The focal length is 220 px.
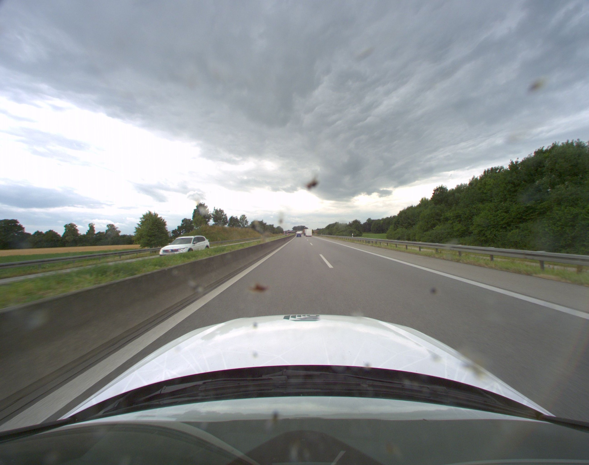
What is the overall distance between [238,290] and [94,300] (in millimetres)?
3127

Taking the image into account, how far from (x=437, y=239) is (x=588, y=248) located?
2315 centimetres

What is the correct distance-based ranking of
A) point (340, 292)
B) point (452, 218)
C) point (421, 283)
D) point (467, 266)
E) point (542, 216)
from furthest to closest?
point (452, 218) > point (542, 216) > point (467, 266) > point (421, 283) > point (340, 292)

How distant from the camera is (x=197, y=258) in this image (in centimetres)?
705

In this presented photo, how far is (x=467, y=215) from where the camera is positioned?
42687mm

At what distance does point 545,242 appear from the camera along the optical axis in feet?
89.4

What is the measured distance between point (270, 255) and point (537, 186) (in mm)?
42875

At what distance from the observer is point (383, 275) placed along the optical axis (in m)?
7.52

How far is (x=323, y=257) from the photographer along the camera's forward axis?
1331 centimetres

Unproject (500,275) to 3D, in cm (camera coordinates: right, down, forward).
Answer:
(663, 144, 724)

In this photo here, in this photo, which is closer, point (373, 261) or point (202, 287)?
point (202, 287)

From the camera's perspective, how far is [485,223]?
1423 inches

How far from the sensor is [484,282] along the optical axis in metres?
6.29

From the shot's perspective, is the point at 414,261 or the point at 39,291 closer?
the point at 39,291

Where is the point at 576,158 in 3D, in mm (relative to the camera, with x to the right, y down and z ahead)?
(37134, -9558, 29409)

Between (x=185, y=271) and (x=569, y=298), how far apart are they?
8.73 meters

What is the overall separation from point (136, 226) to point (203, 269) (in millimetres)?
53272

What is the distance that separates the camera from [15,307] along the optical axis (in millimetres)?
2307

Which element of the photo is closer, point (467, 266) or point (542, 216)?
point (467, 266)

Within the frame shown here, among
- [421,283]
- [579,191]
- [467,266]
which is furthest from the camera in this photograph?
[579,191]

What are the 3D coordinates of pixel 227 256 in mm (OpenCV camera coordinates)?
(-2784, 986, 8618)

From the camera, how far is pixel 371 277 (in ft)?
23.9

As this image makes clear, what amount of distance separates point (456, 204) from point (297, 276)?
213 ft
